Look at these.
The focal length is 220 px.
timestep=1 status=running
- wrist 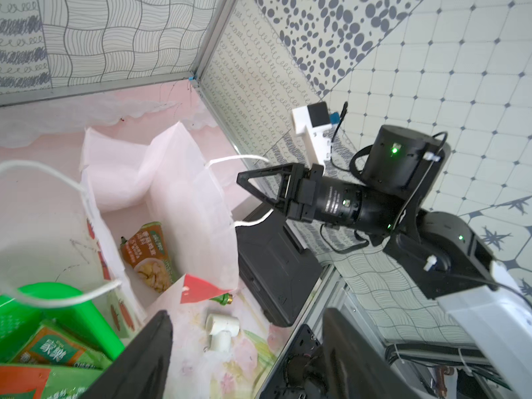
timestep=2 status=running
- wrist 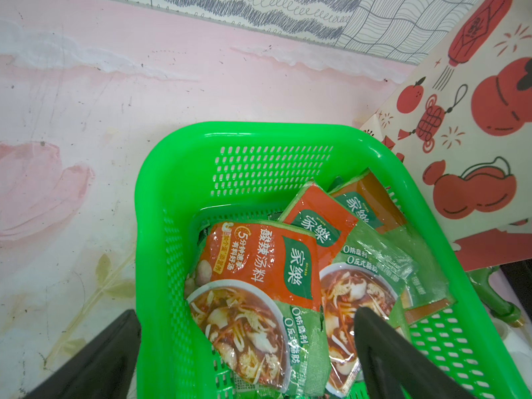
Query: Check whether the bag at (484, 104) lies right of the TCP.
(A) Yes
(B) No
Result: (A)
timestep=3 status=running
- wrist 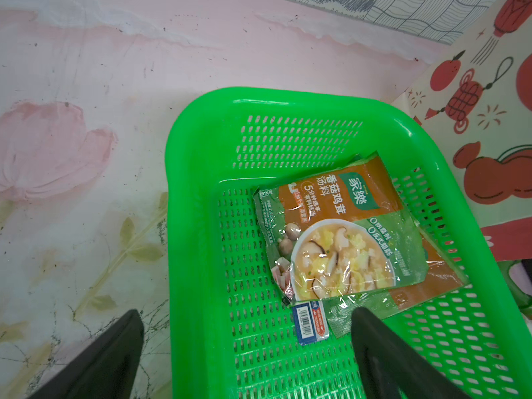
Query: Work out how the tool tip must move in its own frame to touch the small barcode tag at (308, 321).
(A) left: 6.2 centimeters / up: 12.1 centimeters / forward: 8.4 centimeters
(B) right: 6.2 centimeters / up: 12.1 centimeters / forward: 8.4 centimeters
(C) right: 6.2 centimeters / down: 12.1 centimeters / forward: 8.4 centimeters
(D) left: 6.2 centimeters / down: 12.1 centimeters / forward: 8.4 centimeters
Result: (C)
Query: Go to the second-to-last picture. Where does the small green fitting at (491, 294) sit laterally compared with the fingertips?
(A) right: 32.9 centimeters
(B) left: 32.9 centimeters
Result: (A)
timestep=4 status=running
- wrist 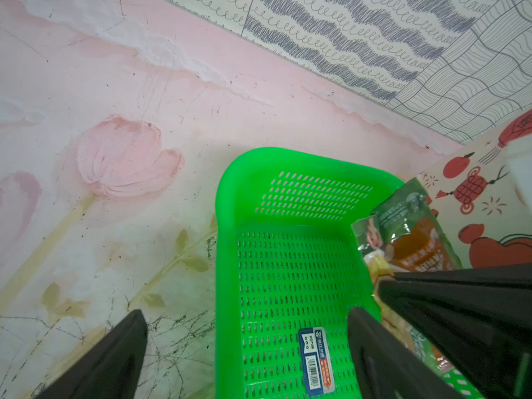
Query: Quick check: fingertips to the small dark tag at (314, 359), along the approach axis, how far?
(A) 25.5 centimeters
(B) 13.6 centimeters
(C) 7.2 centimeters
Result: (C)
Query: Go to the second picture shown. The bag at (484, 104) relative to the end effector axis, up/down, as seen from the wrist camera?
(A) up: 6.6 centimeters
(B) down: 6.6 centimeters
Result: (A)
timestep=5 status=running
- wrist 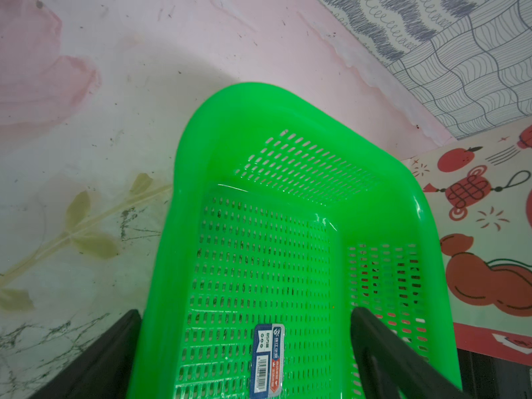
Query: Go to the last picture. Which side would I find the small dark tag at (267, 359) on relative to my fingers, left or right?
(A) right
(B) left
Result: (A)
